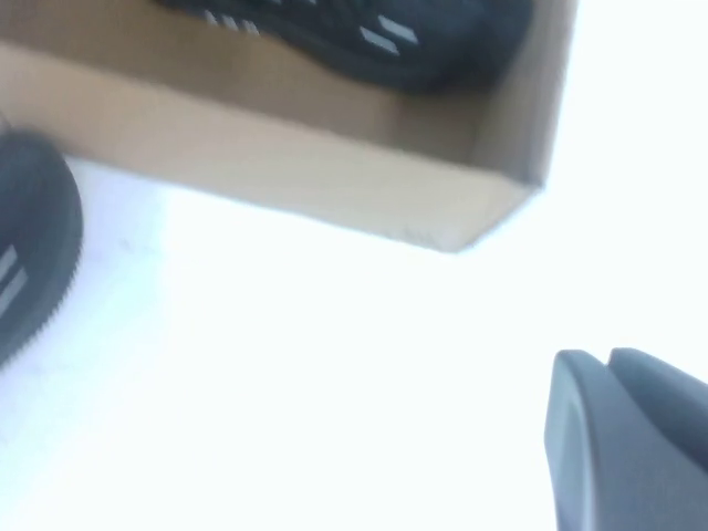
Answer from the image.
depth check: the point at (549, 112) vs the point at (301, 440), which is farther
The point at (301, 440)
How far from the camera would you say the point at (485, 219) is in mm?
360 mm
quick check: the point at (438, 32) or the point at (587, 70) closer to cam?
The point at (438, 32)
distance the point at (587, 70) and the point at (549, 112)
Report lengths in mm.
194 mm
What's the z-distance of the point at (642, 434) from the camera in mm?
87 mm
